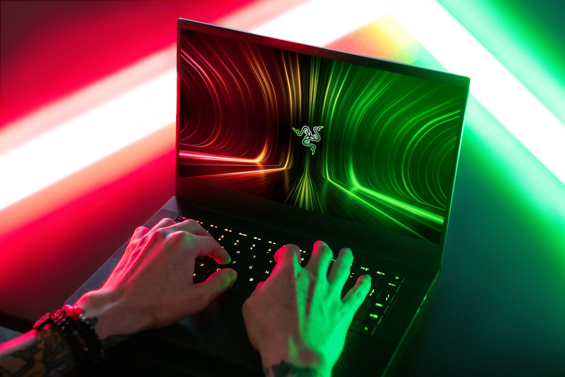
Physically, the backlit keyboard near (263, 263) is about 25.4 cm in length.
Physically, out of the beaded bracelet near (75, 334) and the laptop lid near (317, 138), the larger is the laptop lid.
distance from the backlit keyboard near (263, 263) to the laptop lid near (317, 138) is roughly 15.1 cm
